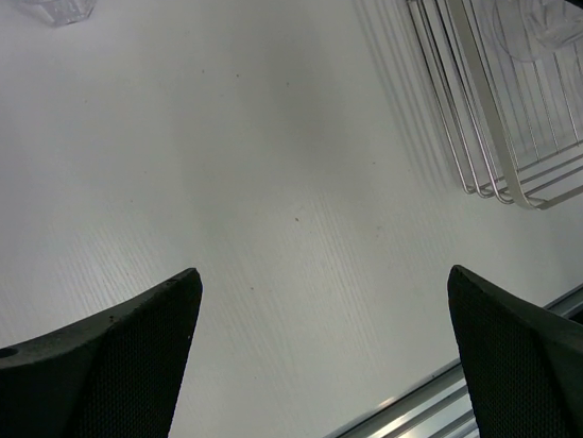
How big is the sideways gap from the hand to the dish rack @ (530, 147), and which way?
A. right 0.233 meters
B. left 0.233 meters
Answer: A
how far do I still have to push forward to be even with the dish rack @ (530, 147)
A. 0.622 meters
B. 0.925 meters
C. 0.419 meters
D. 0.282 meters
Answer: D
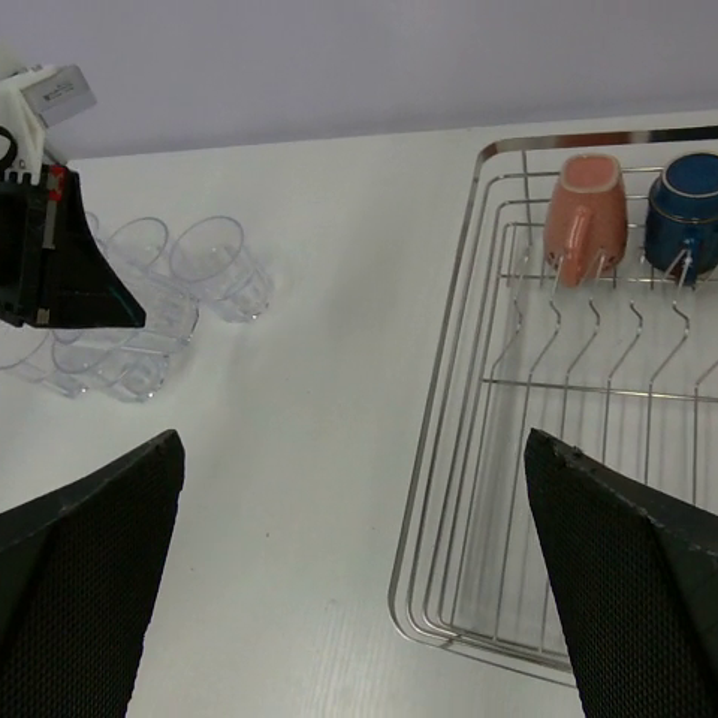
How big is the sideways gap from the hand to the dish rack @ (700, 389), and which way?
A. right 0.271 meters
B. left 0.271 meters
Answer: A
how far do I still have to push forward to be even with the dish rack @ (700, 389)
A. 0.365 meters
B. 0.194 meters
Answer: B
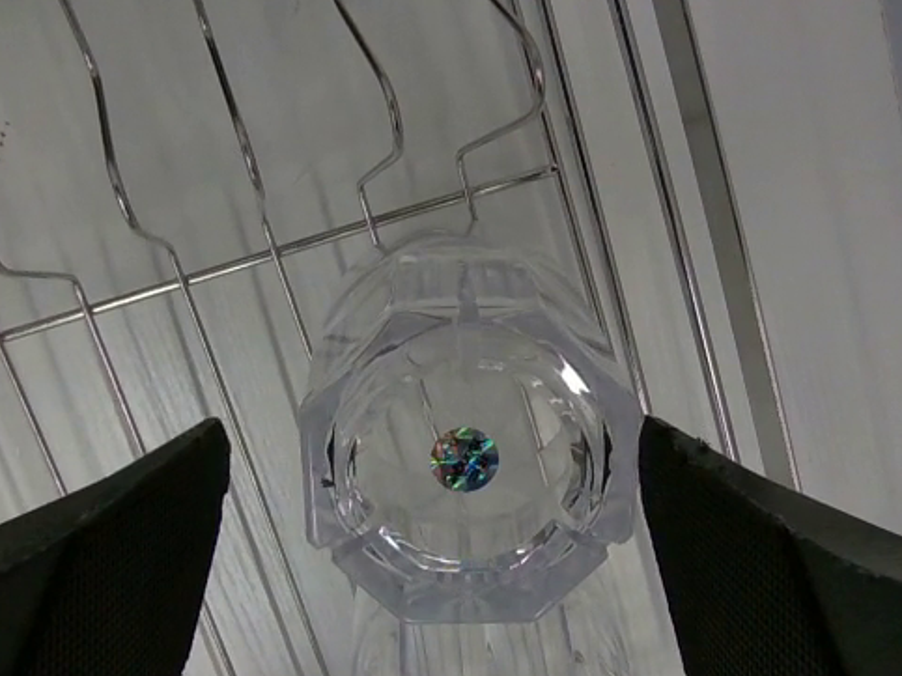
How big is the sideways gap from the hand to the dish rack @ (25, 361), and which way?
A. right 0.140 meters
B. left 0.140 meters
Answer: B
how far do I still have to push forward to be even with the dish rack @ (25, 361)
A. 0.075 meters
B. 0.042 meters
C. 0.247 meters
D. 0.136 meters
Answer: A
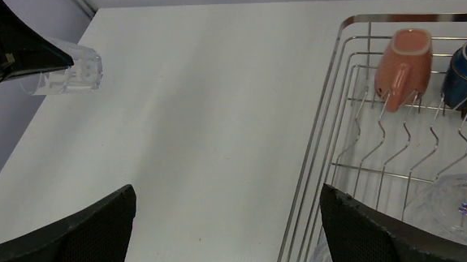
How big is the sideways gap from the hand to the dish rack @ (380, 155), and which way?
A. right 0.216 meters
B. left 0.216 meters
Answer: A
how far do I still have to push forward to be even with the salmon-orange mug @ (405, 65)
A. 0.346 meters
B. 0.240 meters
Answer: B
